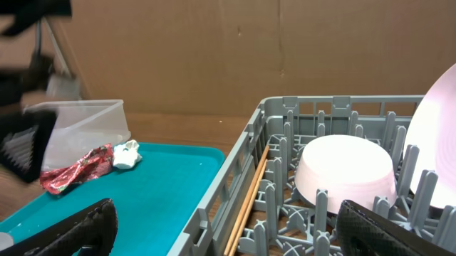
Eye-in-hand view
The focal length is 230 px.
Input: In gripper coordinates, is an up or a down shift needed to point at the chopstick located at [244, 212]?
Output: Down
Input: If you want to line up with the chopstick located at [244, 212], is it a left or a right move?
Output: Right
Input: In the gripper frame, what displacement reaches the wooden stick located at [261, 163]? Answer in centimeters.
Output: Right: 6.0 cm, down: 15.0 cm and forward: 26.4 cm
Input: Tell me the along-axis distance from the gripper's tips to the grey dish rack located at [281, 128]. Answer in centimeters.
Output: 36.7 cm
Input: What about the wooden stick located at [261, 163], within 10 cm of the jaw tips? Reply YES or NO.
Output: NO
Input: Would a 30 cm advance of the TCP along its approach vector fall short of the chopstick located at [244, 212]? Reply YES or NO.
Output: NO
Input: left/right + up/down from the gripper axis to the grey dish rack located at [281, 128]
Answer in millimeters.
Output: Right: 112 mm and down: 132 mm
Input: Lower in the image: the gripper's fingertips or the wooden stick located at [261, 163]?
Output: The gripper's fingertips
